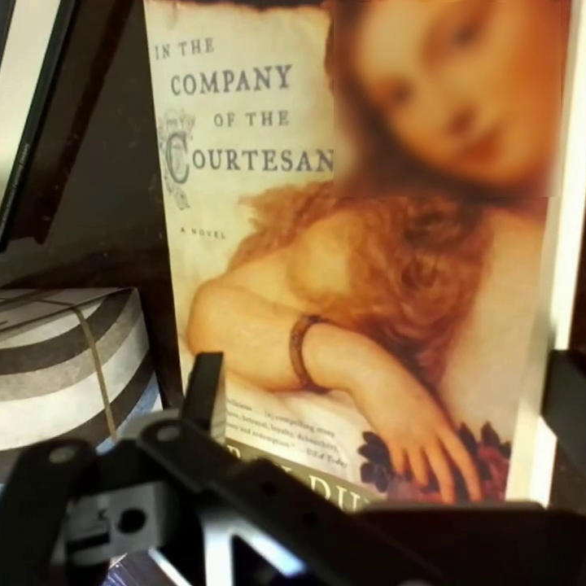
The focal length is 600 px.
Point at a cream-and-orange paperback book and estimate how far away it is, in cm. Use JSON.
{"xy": [374, 123], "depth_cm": 15.9}
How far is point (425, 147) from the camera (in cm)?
15.3
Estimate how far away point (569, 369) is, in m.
0.147
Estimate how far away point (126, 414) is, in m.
0.260
